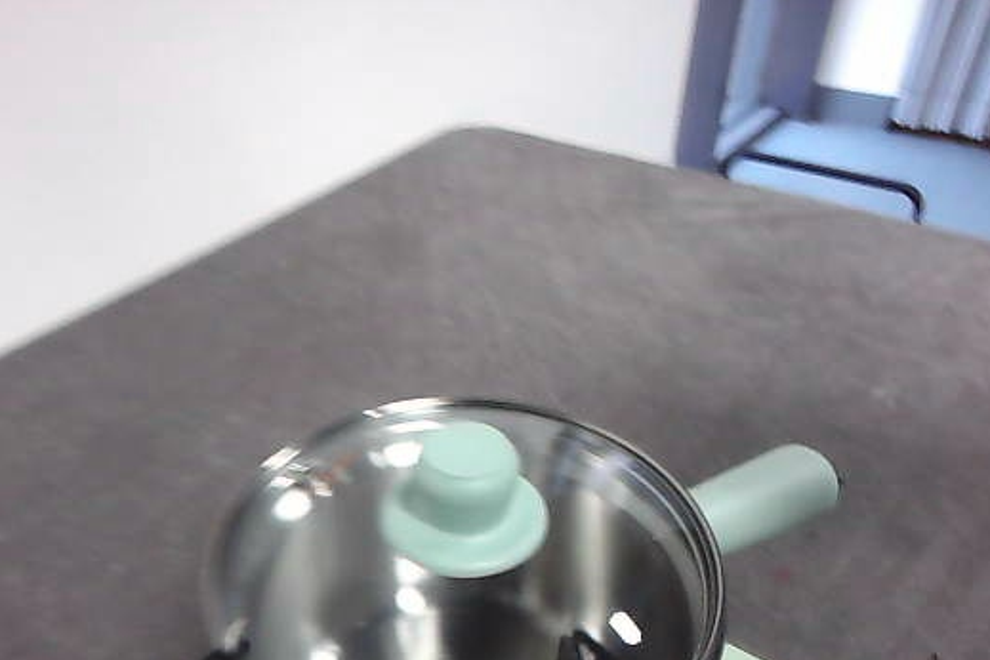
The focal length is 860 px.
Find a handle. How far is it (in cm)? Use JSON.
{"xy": [788, 483], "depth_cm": 33.6}
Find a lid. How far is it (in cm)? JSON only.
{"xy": [399, 649], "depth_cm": 29.0}
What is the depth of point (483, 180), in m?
0.86
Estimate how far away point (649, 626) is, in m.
0.28
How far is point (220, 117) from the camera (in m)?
0.71
